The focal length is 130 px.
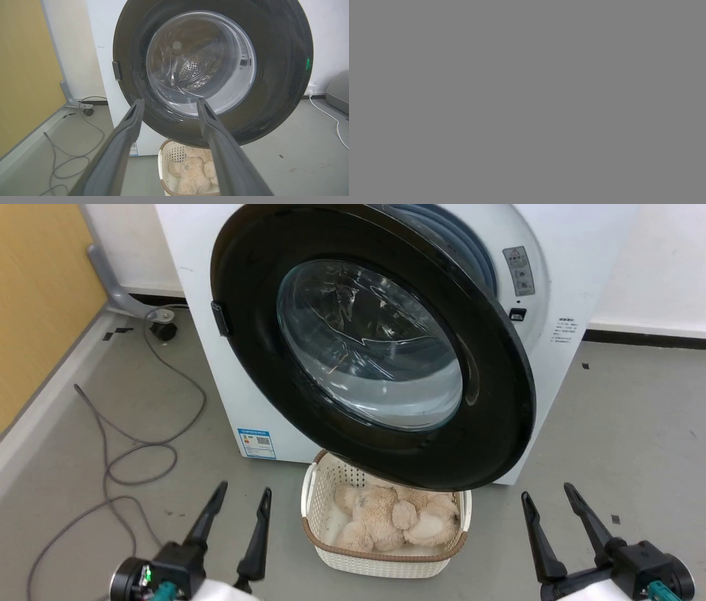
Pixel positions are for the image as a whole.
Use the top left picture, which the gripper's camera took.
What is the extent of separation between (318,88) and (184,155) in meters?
1.410

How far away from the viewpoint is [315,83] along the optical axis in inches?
43.76

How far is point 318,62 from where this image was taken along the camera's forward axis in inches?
39.74

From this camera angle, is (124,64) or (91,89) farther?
(91,89)

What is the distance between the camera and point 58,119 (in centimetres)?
92.5

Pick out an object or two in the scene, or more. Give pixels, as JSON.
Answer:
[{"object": "perforated steel drum", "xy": [196, 68]}]

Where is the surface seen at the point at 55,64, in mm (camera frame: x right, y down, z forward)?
(-803, -206, 872)

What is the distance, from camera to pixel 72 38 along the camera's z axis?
86.6cm

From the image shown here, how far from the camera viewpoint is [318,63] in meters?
1.016

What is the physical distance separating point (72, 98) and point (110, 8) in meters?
0.927

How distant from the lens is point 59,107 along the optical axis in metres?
0.922

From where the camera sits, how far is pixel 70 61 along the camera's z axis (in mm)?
931

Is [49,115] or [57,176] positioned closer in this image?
[57,176]

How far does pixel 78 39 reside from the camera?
2.861 feet

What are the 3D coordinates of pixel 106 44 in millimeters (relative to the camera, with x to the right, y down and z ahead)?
(-206, -153, 404)

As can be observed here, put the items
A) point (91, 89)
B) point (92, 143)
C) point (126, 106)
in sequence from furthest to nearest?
point (91, 89), point (92, 143), point (126, 106)

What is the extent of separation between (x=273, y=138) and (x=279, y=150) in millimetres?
90

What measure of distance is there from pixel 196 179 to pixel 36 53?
3.529ft
